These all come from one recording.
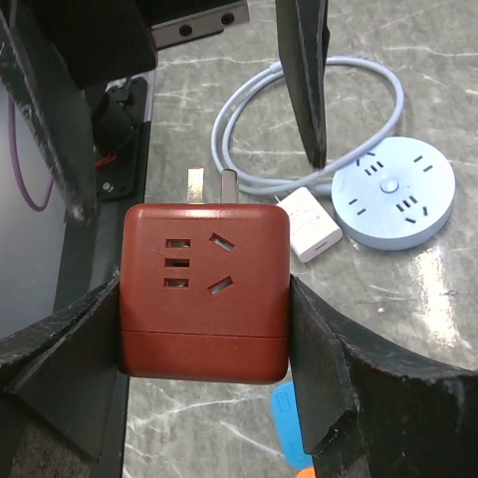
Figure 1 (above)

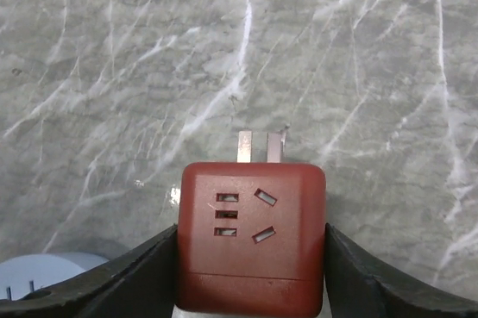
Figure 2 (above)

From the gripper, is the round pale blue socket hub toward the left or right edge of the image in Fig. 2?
left

